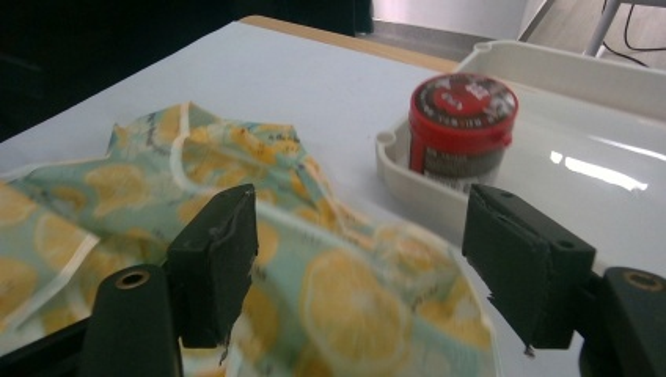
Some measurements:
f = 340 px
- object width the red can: 6 centimetres
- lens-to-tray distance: 26 centimetres
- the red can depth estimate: 20 centimetres
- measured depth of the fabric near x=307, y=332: 17 centimetres
